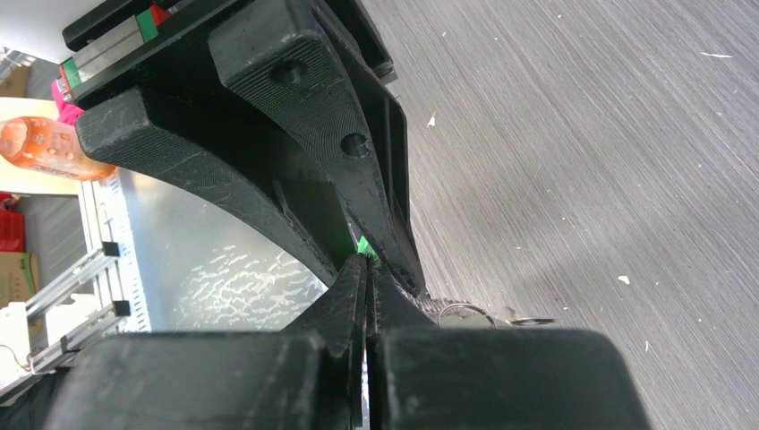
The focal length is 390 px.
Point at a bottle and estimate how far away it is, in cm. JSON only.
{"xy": [40, 148], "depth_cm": 62.7}
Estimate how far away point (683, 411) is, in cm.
35.1
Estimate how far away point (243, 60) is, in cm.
7.8
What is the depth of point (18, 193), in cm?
113.2
